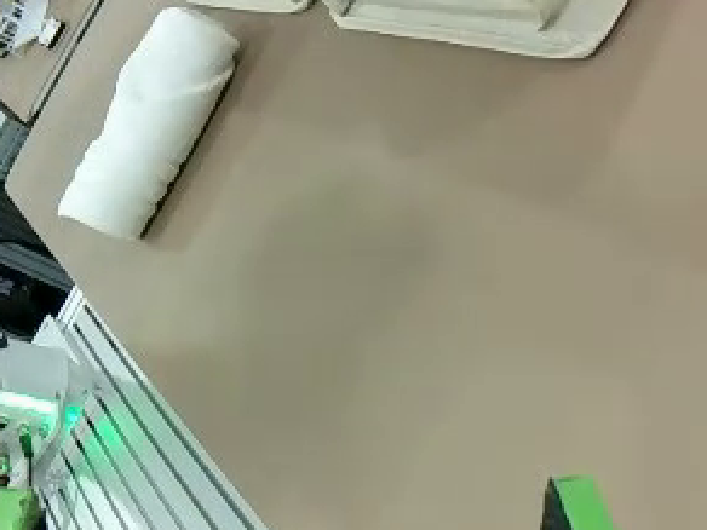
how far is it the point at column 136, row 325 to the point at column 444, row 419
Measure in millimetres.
approx. 355 mm

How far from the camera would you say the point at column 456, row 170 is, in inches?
approx. 20.0 in

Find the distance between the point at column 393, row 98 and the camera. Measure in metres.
approx. 0.582 m

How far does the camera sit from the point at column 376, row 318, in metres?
approx. 0.507 m

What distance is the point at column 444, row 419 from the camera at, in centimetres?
approx. 44.1 cm

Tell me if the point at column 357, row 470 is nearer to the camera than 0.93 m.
yes

